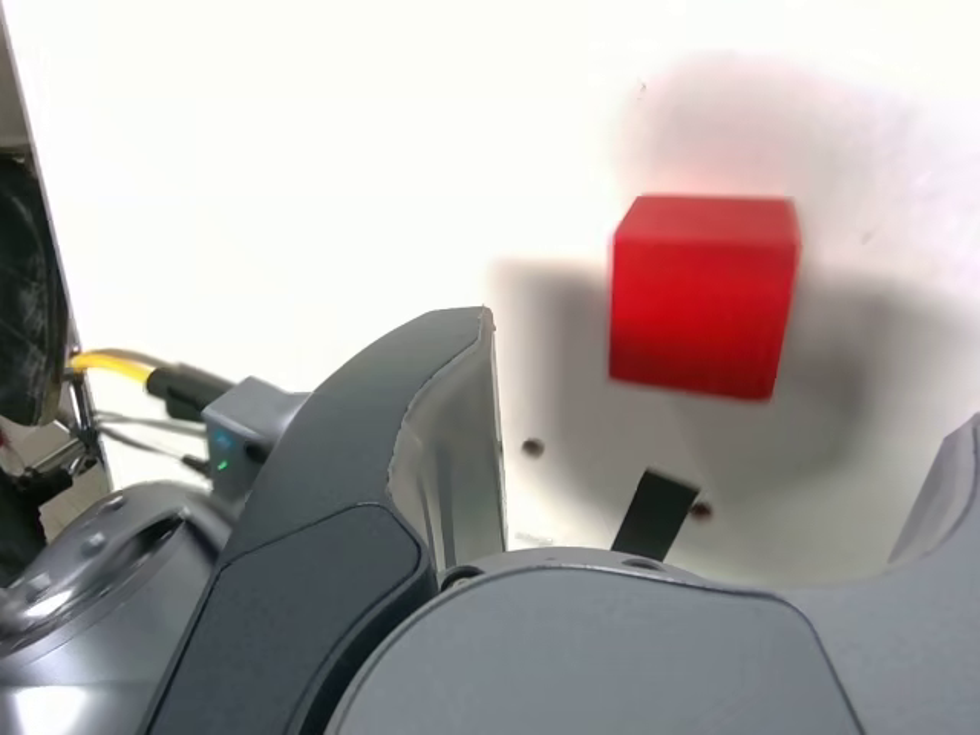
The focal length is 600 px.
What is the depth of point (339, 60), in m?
0.183
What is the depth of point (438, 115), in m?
0.180
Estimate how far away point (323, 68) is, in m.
0.186
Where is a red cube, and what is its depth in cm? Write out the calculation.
Pixel: (703, 294)
Opposite edges: (610, 289), (790, 301)
Apparent span = √((790 − 610)² + (301 − 289)²) = 180 px
True span ≈ 3.9 cm
Distance from the camera = focal length × true span / apparent span = 600 × 3.9 / 180 = 13.0 cm
